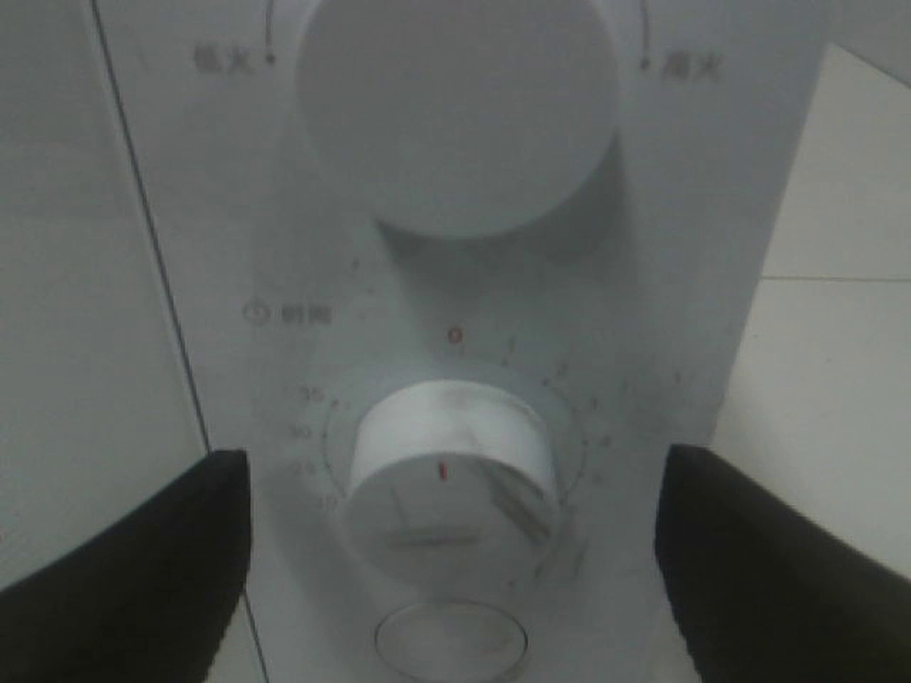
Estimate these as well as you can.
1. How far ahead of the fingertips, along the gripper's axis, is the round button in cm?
3
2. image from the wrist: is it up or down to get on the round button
down
